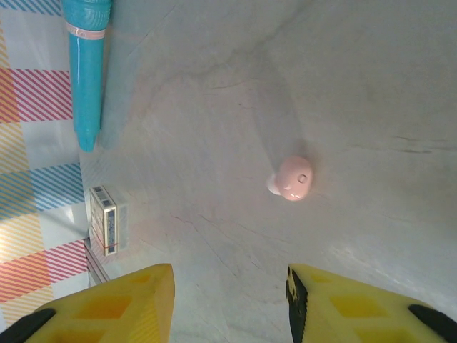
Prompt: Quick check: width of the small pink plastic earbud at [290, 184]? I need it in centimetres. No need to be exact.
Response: 2

